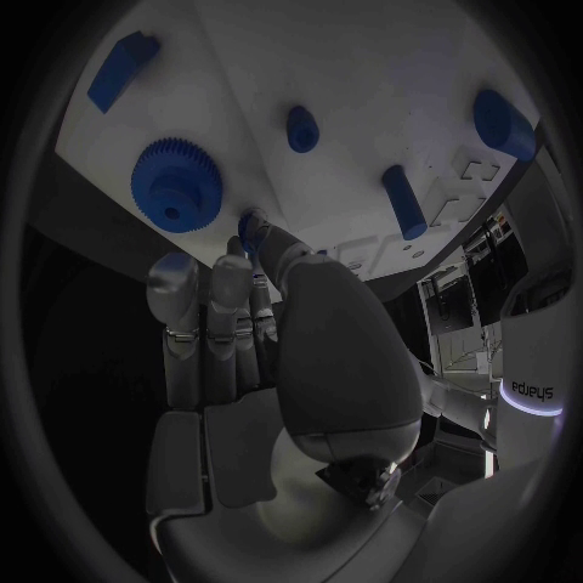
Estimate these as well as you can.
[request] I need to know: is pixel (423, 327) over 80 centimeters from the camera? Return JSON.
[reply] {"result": true}
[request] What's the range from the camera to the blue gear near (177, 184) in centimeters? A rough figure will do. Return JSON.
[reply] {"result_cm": 7}
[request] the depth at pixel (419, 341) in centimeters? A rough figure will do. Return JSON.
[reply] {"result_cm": 110}
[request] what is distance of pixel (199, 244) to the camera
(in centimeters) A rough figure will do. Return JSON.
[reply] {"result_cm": 15}
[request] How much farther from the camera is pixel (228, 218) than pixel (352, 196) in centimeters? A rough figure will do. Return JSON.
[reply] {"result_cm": 2}
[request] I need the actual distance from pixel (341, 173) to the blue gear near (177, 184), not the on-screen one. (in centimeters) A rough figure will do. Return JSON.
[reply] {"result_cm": 10}
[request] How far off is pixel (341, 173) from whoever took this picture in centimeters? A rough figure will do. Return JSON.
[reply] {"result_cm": 9}
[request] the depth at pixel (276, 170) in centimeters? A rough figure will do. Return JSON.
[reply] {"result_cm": 8}
